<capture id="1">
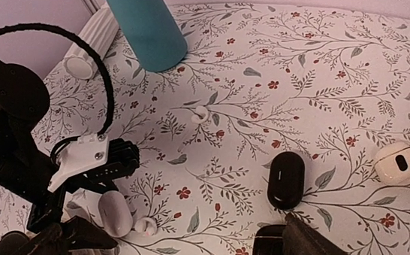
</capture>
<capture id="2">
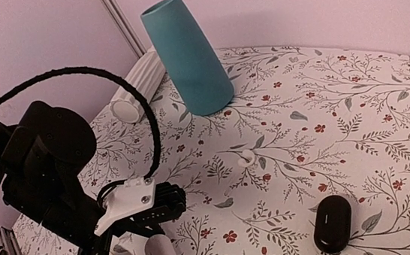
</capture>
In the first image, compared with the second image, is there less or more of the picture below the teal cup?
more
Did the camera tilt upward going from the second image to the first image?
no
